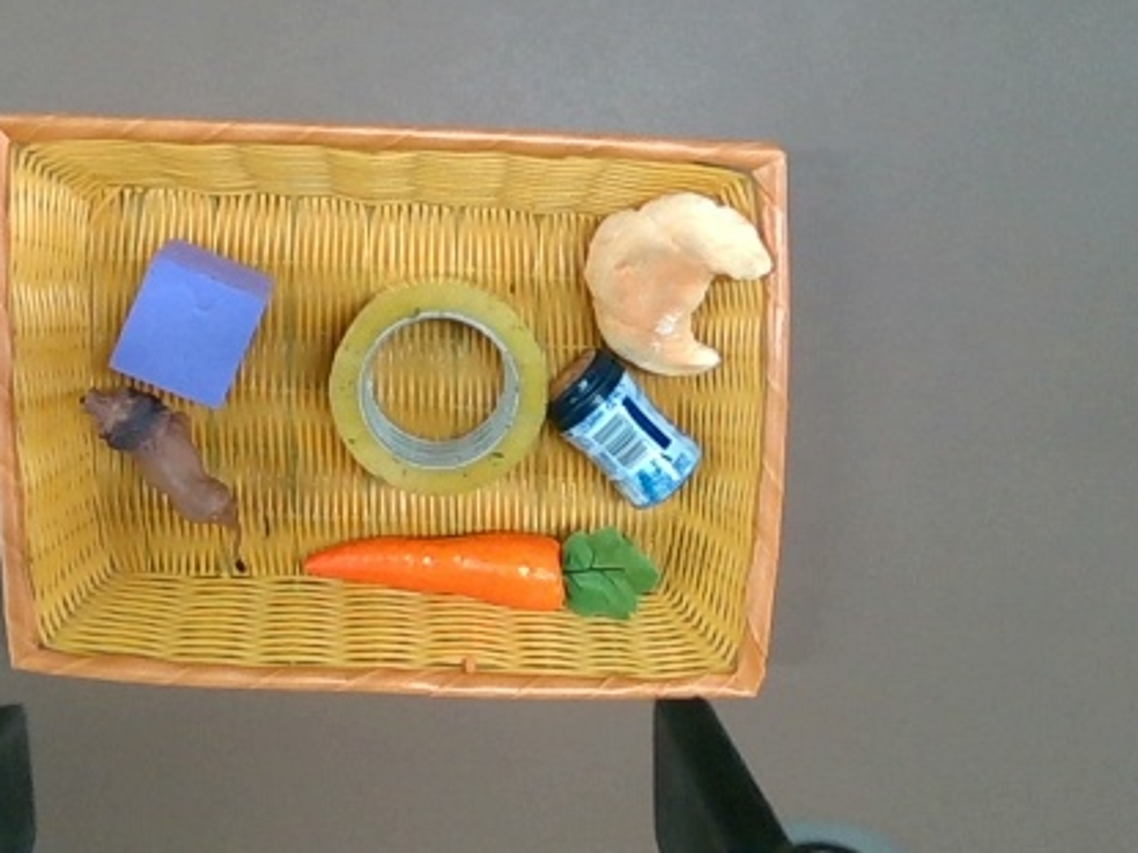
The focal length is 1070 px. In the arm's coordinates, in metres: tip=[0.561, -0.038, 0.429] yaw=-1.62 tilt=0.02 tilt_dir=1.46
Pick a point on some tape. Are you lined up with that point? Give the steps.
Tape: at (423, 464)
Where the gripper would land: (403, 352)
Offset right in the picture ≈ 0.011 m
Offset up in the picture ≈ -0.054 m
Picture right, in the arm's axes = (cos(yaw), sin(yaw)) = (cos(-1.62), sin(-1.62)) = (-0.049, -0.999)
Picture up, in the arm's axes = (-sin(yaw), cos(yaw)) = (0.999, -0.049)
Move = offset right × picture right + offset up × picture up = 0.011 × (-0.049, -0.999) + (-0.054) × (0.999, -0.049) = (-0.054, -0.008) m
Goal = tip + move = (0.561, -0.038) + (-0.054, -0.008) = (0.507, -0.046) m
Length of the move = √((-0.054)² + (-0.008)²) = 0.055 m
Lined up (within 0.02 m)? 0.055 ≥ 0.02, so no
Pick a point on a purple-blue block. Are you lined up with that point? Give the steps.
Purple-blue block: at (193, 325)
Where the gripper would land: (403, 352)
Offset right in the picture ≈ -0.100 m
Offset up in the picture ≈ 0.023 m
Picture right, in the arm's axes = (cos(yaw), sin(yaw)) = (cos(-1.62), sin(-1.62)) = (-0.049, -0.999)
Picture up, in the arm's axes = (-sin(yaw), cos(yaw)) = (0.999, -0.049)
Move = offset right × picture right + offset up × picture up = -0.100 × (-0.049, -0.999) + 0.023 × (0.999, -0.049) = (0.028, 0.099) m
Goal = tip + move = (0.561, -0.038) + (0.028, 0.099) = (0.589, 0.061) m
Length of the move = √(0.028² + 0.099²) = 0.103 m
Lined up (within 0.02 m)? 0.103 ≥ 0.02, so no
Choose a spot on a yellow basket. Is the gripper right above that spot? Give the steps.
Yellow basket: at (124, 593)
Where the gripper would land: (403, 352)
Offset right in the picture ≈ -0.153 m
Offset up in the picture ≈ -0.128 m
Picture right, in the arm's axes = (cos(yaw), sin(yaw)) = (cos(-1.62), sin(-1.62)) = (-0.049, -0.999)
Picture up, in the arm's axes = (-sin(yaw), cos(yaw)) = (0.999, -0.049)
Move = offset right × picture right + offset up × picture up = -0.153 × (-0.049, -0.999) + (-0.128) × (0.999, -0.049) = (-0.120, 0.159) m
Goal = tip + move = (0.561, -0.038) + (-0.120, 0.159) = (0.441, 0.121) m
Length of the move = √((-0.120)² + 0.159²) = 0.199 m
Lined up (within 0.02 m)? 0.199 ≥ 0.02, so no
